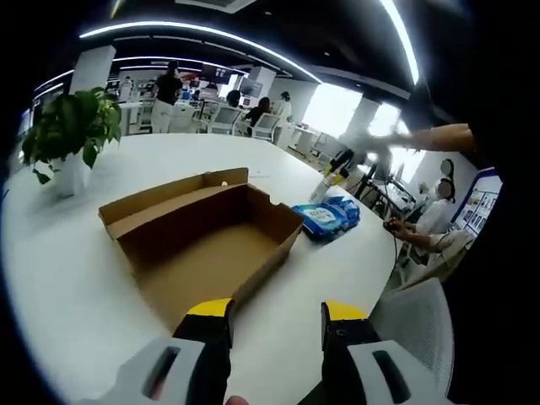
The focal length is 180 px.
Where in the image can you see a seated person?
(434, 229)

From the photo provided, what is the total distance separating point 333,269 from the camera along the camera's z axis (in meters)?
0.390

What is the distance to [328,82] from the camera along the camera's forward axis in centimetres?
373.0

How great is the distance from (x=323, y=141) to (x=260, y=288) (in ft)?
14.683

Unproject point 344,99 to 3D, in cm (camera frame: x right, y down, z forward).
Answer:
(179.1, -323.1, 371.7)

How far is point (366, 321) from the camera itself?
75mm

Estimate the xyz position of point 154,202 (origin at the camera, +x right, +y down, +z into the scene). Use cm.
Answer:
(-27.4, -3.7, 32.7)

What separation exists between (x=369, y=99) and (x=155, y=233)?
5.064 meters

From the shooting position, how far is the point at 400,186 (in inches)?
61.15

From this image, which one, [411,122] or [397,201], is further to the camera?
[397,201]

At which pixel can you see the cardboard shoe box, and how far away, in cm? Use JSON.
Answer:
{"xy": [206, 249], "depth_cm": 31.0}

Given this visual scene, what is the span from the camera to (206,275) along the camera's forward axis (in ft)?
0.875

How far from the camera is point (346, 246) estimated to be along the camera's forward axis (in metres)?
0.485

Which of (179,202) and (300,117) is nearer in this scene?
(179,202)

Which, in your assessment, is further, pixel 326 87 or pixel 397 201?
pixel 326 87

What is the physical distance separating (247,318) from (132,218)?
259 mm

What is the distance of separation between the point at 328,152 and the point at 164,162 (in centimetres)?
411.7

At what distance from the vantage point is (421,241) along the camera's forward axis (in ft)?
2.256

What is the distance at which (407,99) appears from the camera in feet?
7.901

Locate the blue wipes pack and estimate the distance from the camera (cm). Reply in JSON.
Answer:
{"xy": [327, 218], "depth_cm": 47.4}
